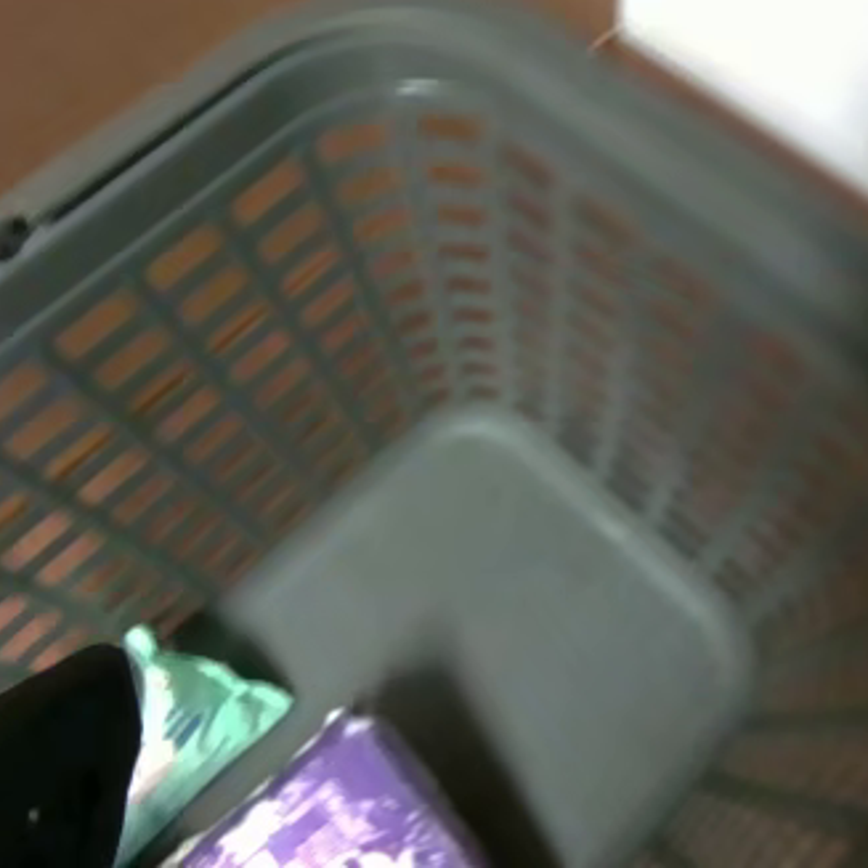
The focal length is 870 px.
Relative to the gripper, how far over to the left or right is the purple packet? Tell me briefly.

From here, 0.071 metres to the left.

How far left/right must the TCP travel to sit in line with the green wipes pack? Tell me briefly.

About 0.148 metres to the left.

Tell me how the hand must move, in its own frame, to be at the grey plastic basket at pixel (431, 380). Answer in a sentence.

It's 0.052 metres to the left, 0.121 metres down and 0.335 metres forward in the gripper's frame.

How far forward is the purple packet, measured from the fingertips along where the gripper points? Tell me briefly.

0.158 metres ahead.

